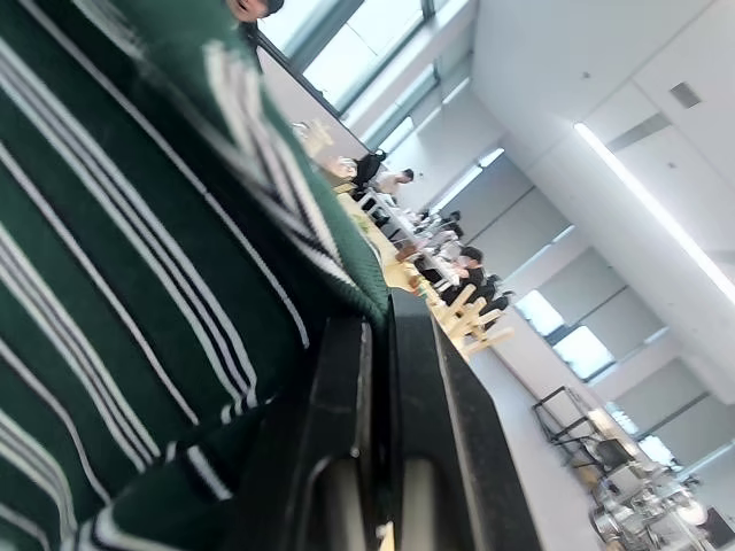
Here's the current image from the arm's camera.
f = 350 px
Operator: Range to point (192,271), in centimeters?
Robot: Somewhere near 9.4 cm.
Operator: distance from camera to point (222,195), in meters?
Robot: Point (222,195) sits about 0.088 m away.
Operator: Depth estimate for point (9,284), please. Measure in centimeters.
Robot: I'd say 10.1 cm.
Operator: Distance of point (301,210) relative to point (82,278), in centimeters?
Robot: 7.2 cm or so.
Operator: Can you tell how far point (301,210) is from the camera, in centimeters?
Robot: It's 8.3 cm away.
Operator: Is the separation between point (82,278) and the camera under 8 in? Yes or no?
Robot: yes
